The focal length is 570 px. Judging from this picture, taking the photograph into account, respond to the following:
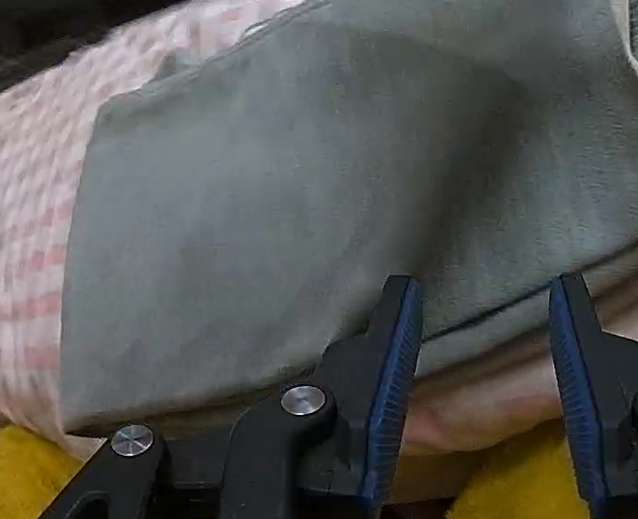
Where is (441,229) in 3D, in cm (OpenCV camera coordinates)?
(3.6, -0.9, 16.8)

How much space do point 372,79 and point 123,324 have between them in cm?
16.7

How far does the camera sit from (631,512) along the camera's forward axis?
0.06 metres

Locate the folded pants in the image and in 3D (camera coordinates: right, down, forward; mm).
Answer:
(350, 161), at (11, -35, 201)

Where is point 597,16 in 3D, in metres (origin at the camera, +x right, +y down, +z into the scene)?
(0.079, -0.070, 0.140)

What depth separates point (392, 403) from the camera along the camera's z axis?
0.09 m

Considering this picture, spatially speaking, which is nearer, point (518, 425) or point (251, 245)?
point (518, 425)

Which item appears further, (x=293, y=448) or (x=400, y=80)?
(x=400, y=80)

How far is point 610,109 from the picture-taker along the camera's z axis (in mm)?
132

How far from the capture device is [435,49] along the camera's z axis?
185mm

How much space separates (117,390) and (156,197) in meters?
0.10

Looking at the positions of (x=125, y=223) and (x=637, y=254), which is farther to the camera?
(x=125, y=223)

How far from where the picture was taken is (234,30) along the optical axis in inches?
12.80

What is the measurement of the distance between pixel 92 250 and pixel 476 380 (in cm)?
23.3

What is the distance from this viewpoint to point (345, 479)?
2.98 inches

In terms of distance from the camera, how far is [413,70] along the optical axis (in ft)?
0.62

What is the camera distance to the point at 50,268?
368 millimetres

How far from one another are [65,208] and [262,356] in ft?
0.81
